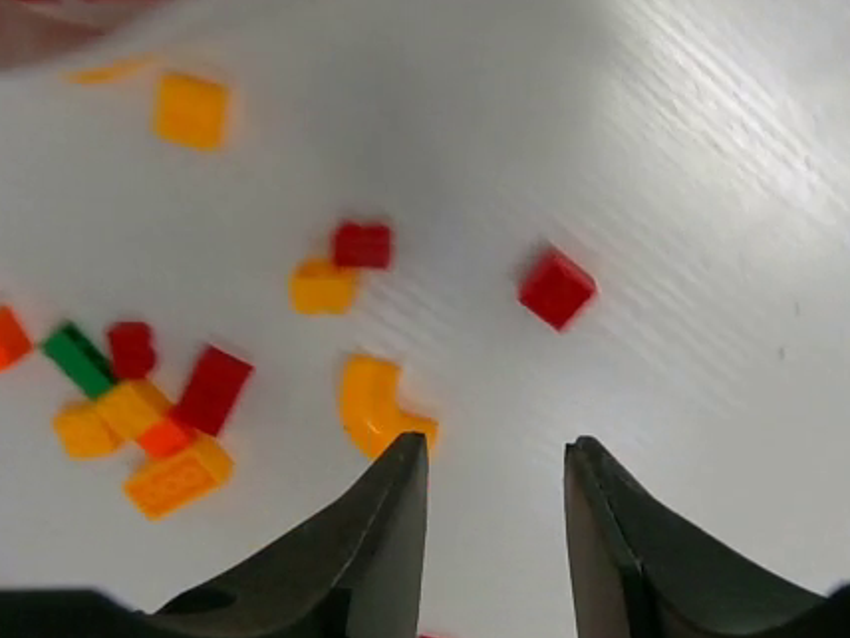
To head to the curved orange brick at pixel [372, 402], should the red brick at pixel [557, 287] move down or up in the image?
Down.
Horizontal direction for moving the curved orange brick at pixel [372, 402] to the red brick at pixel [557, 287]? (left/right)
Right.
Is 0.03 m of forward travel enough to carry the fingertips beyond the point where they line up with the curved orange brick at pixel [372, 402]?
No.
